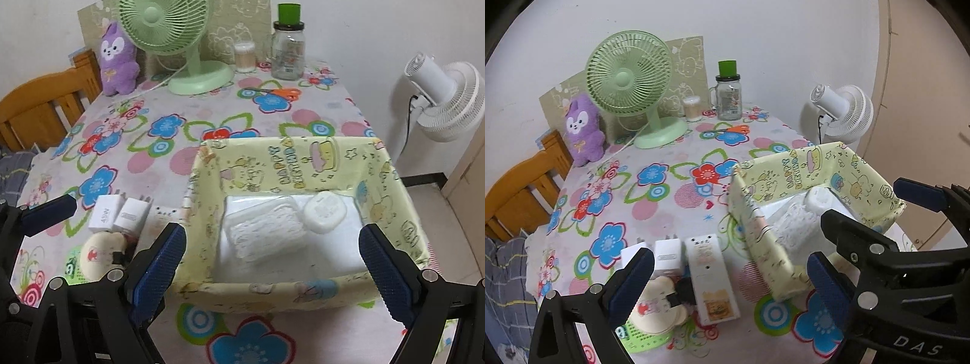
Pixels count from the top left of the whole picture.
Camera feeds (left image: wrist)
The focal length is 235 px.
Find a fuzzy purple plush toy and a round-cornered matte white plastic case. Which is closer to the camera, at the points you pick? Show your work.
Fuzzy purple plush toy: at (117, 61), depth ≈ 49.0 cm
Round-cornered matte white plastic case: at (325, 212), depth ≈ 25.7 cm
Comparison: 25.7 < 49.0
Closer to the camera: round-cornered matte white plastic case
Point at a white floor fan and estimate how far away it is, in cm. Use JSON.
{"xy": [445, 99], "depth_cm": 54.2}
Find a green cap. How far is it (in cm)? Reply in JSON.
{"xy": [289, 15], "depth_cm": 44.3}
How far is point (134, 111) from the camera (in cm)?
48.1
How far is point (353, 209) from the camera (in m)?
0.284
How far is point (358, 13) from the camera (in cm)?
55.2
